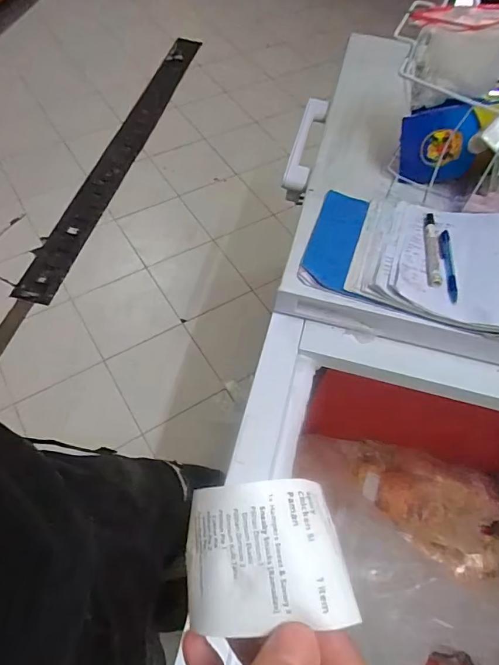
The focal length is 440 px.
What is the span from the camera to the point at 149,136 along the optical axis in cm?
206.1

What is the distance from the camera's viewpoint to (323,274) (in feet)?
2.147

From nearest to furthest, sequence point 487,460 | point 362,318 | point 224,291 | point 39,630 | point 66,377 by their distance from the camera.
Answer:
point 39,630
point 362,318
point 487,460
point 66,377
point 224,291

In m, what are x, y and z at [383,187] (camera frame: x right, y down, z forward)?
(0.232, -0.250, 0.764)

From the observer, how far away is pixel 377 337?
674 millimetres

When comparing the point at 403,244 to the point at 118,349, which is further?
the point at 118,349

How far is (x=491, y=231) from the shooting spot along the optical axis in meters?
0.686

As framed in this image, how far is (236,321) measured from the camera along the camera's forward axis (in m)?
1.573

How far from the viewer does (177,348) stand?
1549 millimetres

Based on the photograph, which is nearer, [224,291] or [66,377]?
[66,377]

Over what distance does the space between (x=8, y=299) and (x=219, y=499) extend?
1.657 metres

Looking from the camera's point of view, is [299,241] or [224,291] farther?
[224,291]

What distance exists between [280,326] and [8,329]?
3.967 feet

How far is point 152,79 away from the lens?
207.8 cm

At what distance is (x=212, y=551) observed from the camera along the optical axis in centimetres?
18.6

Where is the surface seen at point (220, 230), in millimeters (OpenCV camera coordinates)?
(-120, -423, 1832)

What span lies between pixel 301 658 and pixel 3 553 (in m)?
0.193

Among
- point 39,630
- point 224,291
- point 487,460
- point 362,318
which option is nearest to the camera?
point 39,630

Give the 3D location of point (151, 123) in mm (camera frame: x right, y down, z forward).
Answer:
(-457, -982, 2076)

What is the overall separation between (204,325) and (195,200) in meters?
0.650

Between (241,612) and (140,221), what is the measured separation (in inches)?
69.86

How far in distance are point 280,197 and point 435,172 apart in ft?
3.894

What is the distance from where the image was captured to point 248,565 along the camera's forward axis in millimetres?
178
